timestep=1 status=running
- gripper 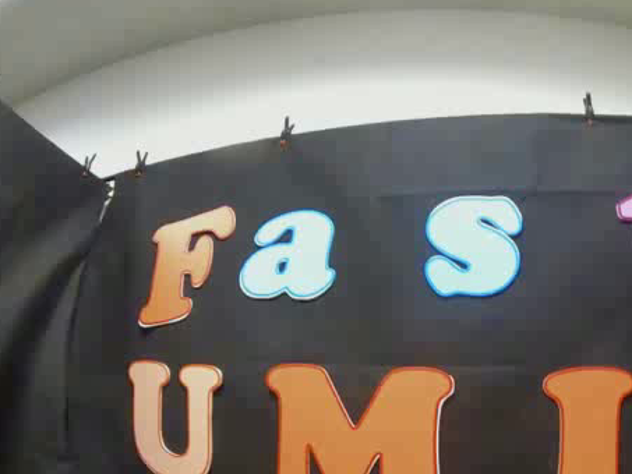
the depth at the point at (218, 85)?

Somewhere near 235.9cm.

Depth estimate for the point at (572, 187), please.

Roughly 88.8cm from the viewpoint.

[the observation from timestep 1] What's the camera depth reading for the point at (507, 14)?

It's 218.4cm away.

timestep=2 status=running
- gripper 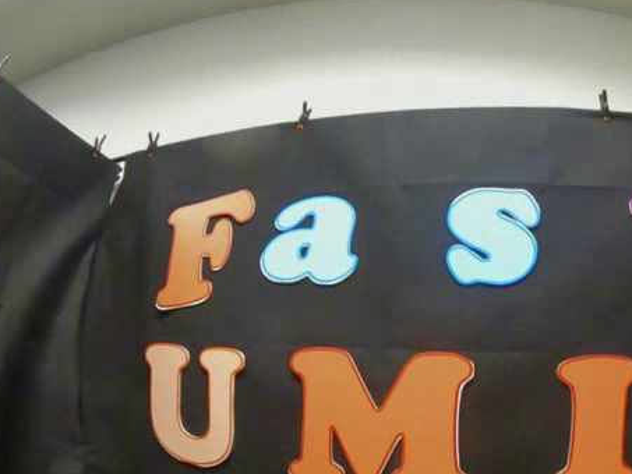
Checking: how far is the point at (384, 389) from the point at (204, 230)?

Roughly 69.7cm.

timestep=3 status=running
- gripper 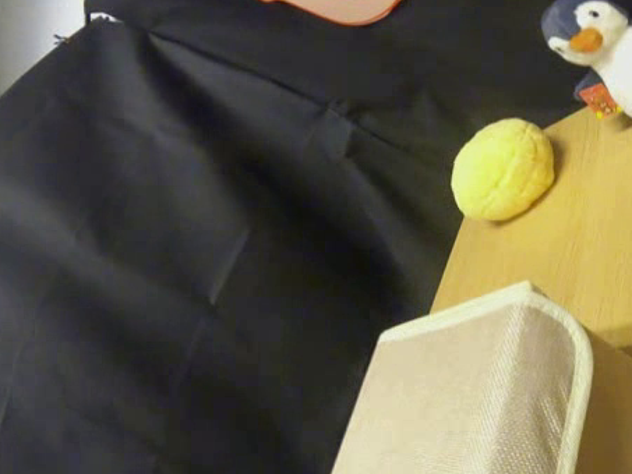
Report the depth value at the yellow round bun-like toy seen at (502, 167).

56.9cm or so.

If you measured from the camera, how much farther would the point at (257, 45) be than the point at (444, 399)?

It's 82.3cm farther away.

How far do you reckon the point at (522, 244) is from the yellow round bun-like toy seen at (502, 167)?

It's about 12.4cm.

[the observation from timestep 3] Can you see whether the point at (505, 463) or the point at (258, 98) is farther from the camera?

The point at (258, 98) is the more distant one.

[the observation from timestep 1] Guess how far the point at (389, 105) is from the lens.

193.8cm.

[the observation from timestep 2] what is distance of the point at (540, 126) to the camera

The depth is 103.4cm.

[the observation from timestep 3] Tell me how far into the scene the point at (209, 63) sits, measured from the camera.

Close to 112.3cm.

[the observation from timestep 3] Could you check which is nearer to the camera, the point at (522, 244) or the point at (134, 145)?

That's the point at (522, 244).

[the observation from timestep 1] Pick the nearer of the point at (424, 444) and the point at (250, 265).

Going with the point at (424, 444).

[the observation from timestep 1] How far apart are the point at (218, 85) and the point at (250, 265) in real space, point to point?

Somewhere around 168.7cm.

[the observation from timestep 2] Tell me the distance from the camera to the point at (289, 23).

Somewhere near 237.9cm.

